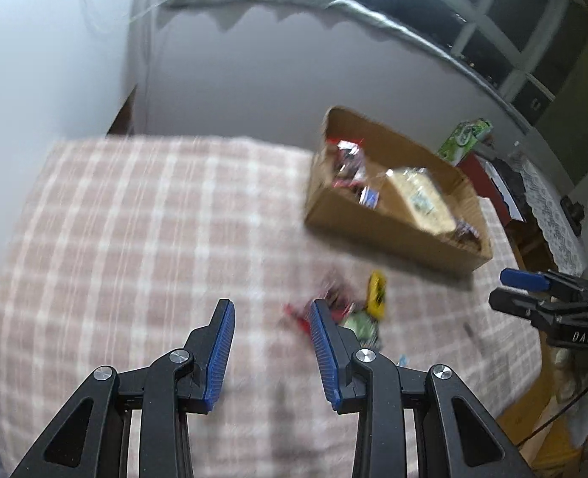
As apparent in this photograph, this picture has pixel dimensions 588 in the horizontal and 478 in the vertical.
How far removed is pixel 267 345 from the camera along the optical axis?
199 mm

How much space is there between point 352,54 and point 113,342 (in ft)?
2.519

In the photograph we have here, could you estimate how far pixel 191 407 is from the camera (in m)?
0.063

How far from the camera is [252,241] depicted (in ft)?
0.805

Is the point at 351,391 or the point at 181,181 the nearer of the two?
the point at 351,391

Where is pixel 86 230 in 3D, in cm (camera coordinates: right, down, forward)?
(-19.6, -0.8, 19.2)

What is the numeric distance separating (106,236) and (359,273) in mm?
253

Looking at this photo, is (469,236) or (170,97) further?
(170,97)

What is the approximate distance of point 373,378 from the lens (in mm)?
68

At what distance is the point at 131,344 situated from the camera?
162mm

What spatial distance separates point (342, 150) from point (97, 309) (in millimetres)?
314

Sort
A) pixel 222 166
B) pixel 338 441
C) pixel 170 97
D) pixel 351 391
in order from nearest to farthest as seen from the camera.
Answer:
pixel 351 391 → pixel 338 441 → pixel 222 166 → pixel 170 97

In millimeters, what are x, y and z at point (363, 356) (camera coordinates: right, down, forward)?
(24, 38, 78)

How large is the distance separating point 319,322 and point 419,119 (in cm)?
91.4

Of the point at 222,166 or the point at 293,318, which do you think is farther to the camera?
the point at 222,166

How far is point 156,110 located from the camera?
2.014ft

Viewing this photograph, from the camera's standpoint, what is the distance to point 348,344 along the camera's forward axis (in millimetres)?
89

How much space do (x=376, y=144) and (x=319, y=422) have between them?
348 mm

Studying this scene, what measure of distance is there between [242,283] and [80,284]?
14.7 cm

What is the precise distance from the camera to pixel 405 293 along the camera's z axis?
0.271m

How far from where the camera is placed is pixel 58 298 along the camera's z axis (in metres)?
0.153

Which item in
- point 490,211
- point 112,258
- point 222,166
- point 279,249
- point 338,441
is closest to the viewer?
point 338,441

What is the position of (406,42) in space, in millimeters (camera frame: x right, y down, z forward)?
(328, -541, 525)
